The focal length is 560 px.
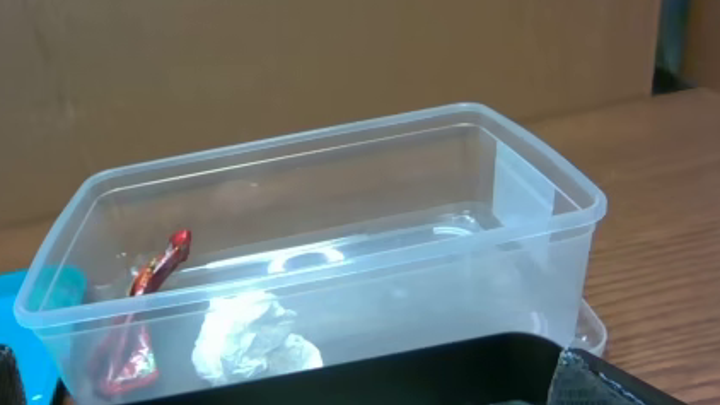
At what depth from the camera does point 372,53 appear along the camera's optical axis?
1.965ft

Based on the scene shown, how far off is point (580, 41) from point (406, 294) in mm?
475

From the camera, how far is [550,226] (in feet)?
0.97

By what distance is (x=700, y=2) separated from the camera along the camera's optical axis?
0.67 metres

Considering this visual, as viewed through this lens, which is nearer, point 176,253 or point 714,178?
point 176,253

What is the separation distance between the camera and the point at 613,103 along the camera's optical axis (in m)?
0.70

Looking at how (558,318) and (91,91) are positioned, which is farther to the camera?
(91,91)

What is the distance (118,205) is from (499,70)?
44.2 centimetres

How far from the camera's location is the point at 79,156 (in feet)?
1.87

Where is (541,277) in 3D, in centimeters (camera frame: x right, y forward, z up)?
(9.6, 31.7, -4.0)

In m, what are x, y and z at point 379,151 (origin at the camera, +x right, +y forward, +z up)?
(0.014, 0.450, 0.041)

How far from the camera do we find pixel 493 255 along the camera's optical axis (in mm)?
300

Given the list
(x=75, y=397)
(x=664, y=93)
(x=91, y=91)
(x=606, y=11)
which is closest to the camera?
(x=75, y=397)

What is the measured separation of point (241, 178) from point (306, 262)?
0.09m

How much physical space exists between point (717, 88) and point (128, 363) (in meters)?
0.70

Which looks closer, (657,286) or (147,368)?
(147,368)

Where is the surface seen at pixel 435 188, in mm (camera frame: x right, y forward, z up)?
(61, 476, 12)

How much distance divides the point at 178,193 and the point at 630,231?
353 millimetres

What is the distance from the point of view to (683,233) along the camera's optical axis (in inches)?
17.73

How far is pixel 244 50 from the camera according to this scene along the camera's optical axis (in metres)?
0.56

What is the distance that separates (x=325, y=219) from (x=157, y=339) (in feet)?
0.69

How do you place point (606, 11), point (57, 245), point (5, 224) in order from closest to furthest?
point (57, 245) < point (5, 224) < point (606, 11)

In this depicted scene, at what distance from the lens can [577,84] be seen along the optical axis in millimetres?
679
